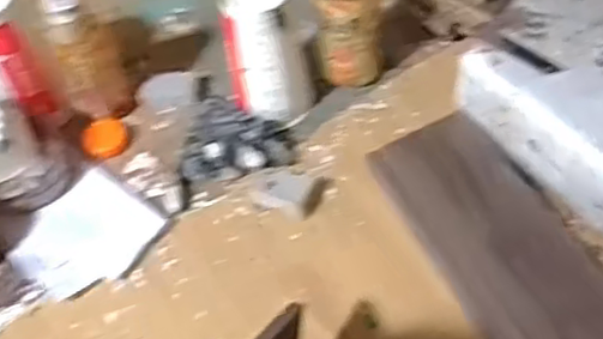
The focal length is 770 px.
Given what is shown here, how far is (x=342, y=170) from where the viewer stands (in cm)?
80.8

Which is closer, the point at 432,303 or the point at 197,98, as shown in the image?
the point at 432,303

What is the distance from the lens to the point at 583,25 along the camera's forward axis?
0.770m

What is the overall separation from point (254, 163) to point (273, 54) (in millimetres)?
113

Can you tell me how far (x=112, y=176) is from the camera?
0.846 metres

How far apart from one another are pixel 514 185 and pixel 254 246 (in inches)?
10.36

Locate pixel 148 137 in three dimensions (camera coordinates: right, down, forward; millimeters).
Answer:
(-163, -36, 866)

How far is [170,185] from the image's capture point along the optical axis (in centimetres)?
82.7

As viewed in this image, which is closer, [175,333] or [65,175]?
[175,333]

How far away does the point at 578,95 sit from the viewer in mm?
702

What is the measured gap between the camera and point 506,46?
0.749m

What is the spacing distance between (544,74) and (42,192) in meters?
0.506

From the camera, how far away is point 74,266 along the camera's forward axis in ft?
2.559

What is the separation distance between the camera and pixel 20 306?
2.515 feet

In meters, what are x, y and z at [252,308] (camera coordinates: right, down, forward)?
(-0.043, 0.129, 0.744)

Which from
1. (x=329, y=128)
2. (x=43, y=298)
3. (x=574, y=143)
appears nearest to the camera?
(x=574, y=143)

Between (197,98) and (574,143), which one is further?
(197,98)

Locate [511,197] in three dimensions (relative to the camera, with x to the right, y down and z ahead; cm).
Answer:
(20.4, 2.7, 73.4)

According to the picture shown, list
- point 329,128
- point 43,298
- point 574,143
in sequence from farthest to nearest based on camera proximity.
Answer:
point 329,128
point 43,298
point 574,143

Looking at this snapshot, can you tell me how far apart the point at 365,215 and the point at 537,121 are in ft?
0.646

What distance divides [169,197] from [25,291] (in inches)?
6.12

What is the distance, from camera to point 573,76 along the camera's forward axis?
2.359 ft

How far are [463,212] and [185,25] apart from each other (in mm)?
427
